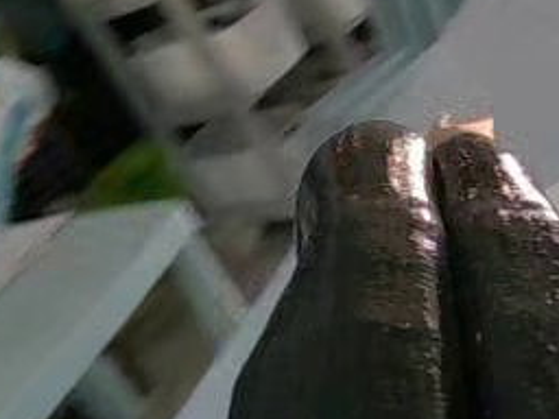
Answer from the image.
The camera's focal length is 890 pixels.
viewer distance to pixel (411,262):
0.070 metres
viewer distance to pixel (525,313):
0.065 metres
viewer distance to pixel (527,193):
0.082 metres
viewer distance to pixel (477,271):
0.070 metres
